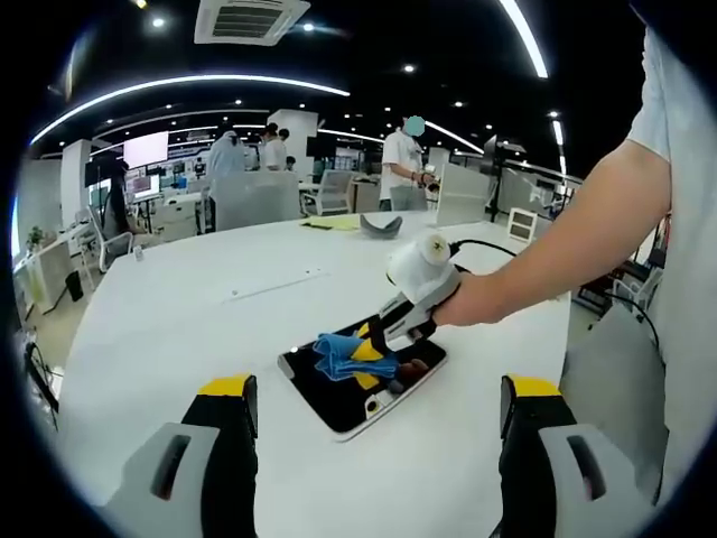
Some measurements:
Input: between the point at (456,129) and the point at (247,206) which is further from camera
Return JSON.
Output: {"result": "point at (456,129)"}
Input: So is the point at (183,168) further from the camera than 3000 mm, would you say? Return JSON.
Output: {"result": true}
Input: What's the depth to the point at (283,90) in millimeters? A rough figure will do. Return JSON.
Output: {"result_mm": 3745}
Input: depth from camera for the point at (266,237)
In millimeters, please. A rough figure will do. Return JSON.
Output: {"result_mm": 856}
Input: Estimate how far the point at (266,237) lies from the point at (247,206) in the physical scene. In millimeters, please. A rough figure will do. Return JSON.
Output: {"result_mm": 310}
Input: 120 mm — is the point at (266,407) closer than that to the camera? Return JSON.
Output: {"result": false}
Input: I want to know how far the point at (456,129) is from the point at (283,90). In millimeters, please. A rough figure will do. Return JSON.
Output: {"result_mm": 4148}
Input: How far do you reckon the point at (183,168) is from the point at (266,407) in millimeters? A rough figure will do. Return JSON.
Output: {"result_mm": 6370}
